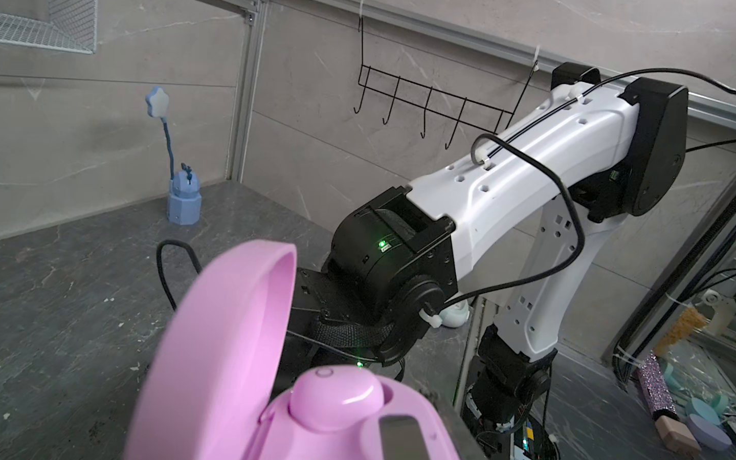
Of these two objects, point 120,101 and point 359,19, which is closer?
point 120,101

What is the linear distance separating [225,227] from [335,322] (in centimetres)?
59.4

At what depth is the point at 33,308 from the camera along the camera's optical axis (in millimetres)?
435

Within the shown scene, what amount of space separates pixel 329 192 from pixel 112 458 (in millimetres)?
665

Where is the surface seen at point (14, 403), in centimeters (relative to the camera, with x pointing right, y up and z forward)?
(-36.5, -16.7, 34.2)

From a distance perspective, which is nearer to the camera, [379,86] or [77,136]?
[77,136]

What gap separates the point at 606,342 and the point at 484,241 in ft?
2.229

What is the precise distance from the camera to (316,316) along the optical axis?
208mm

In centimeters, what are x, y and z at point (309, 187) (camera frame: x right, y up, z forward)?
(-16.2, 11.2, 92.5)

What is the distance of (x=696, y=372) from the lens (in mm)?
798

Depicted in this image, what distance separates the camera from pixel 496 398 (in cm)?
49.5

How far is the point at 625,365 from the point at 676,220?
0.920 feet

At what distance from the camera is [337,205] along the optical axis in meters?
0.908

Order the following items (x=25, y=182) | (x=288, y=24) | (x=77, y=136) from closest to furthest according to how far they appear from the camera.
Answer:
(x=25, y=182)
(x=77, y=136)
(x=288, y=24)

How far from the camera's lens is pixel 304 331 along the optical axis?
20.7 centimetres

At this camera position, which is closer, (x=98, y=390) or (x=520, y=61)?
(x=98, y=390)

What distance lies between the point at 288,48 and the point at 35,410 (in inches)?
30.89

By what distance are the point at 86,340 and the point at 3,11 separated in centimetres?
43.3

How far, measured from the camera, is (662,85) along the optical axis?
27.3 centimetres

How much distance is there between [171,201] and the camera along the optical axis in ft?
2.198

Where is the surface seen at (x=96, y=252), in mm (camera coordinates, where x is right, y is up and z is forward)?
(-449, -34, 549)

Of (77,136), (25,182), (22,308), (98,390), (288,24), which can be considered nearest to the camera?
(98,390)

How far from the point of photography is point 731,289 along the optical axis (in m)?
0.952
